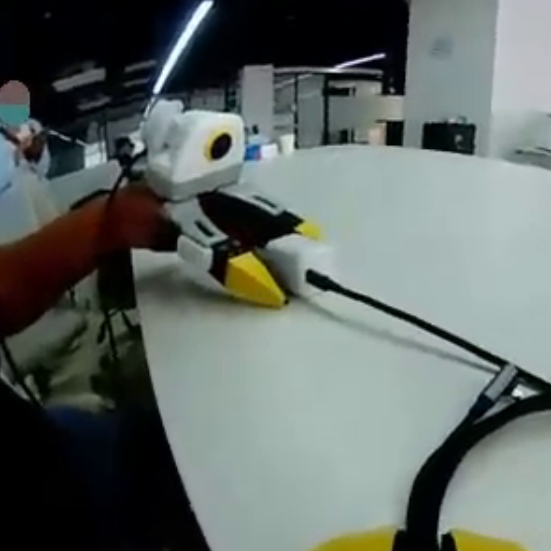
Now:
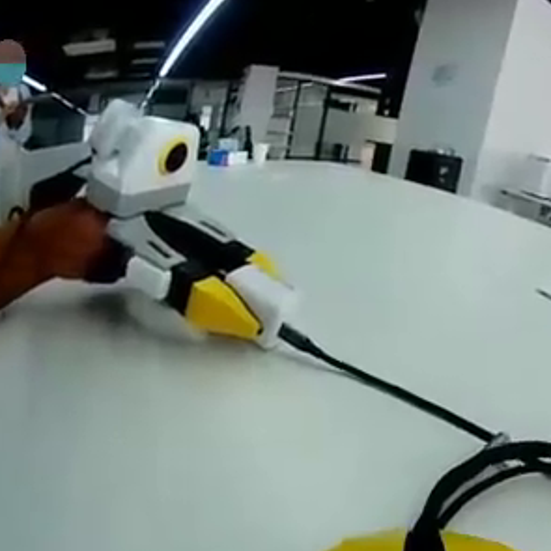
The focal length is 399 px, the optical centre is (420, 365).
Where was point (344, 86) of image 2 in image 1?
[342, 72]
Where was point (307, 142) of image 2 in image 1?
[313, 132]
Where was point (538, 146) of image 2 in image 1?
[545, 104]
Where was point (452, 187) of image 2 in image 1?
[470, 151]
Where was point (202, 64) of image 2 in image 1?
[195, 75]
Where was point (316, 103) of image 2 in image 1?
[315, 93]
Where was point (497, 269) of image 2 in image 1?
[539, 205]
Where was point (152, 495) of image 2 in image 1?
[365, 325]
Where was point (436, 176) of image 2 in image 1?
[452, 144]
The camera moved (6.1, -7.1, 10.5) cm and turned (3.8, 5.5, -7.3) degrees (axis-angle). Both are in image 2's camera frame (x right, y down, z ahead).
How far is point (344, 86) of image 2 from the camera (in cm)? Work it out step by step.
Same point in image 1: (342, 72)
Lens distortion: too large to triangulate
Depth: about 552.3 cm
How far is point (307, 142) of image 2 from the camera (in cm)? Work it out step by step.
Same point in image 1: (313, 132)
Lens distortion: too large to triangulate
Depth: about 596.9 cm
